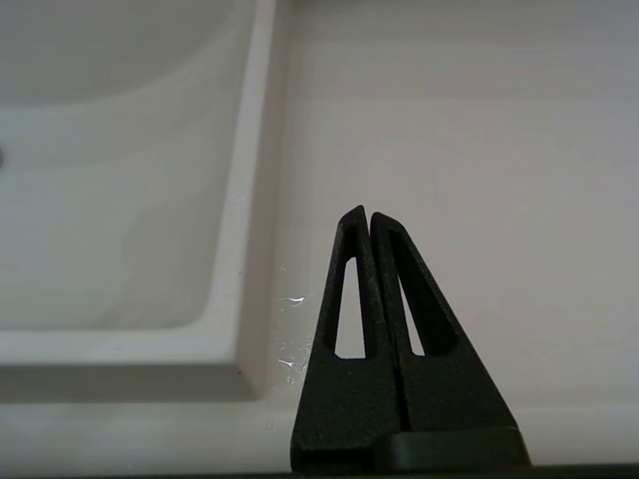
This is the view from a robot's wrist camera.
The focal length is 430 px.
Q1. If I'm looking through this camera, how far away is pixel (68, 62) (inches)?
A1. about 16.1in

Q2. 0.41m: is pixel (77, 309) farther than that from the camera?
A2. nope

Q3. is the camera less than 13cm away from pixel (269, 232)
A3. nope

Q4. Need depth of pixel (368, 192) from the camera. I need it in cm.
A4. about 29.5cm

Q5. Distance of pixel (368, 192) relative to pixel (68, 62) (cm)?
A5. about 32.0cm

